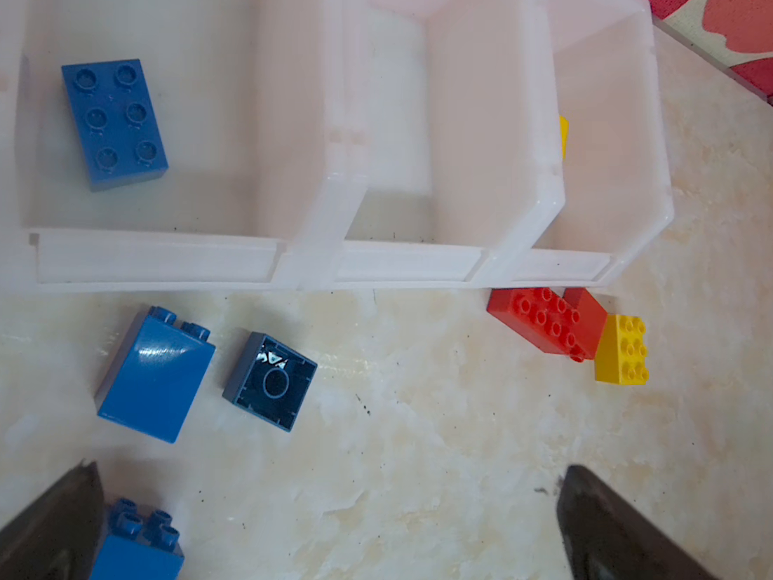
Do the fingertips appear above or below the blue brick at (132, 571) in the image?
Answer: above
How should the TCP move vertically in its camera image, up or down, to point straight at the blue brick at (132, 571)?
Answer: down
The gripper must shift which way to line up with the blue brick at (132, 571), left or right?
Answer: left
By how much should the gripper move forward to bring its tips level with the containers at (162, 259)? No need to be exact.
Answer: 10 cm
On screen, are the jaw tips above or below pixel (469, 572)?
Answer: above
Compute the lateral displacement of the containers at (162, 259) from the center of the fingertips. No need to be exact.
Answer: left 7 cm
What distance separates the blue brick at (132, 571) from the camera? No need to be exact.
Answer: 17 cm
